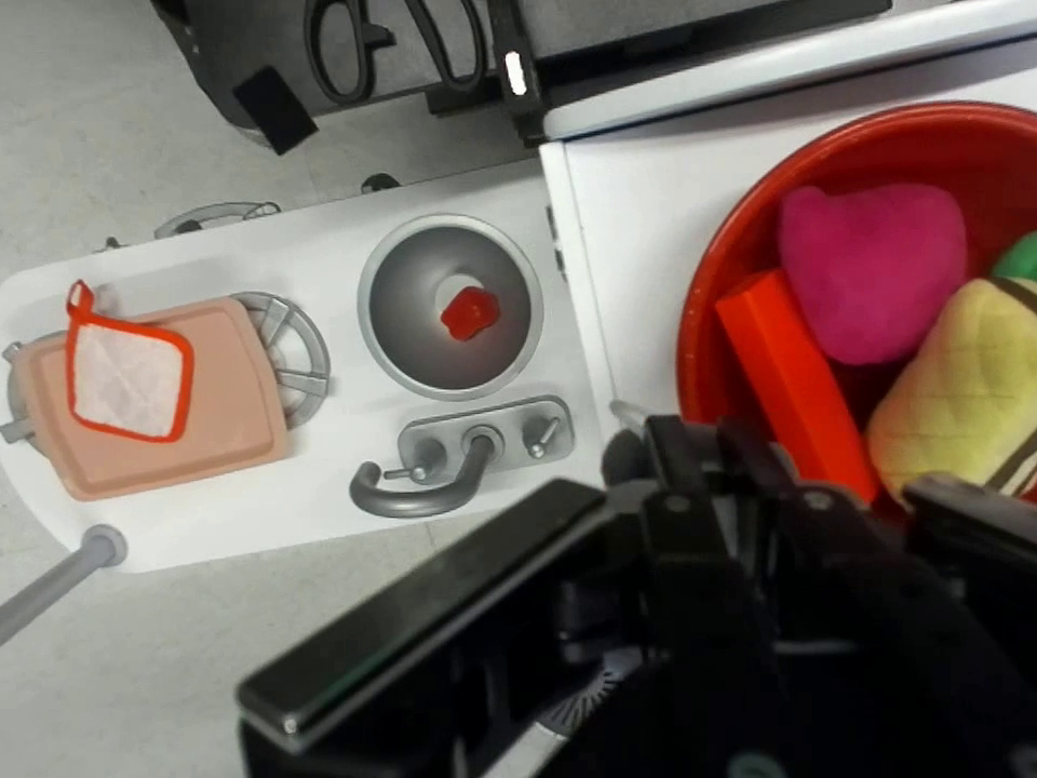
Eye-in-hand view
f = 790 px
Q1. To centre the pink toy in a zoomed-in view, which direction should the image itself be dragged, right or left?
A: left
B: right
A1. A

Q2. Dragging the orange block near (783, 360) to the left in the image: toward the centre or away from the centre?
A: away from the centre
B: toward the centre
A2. B

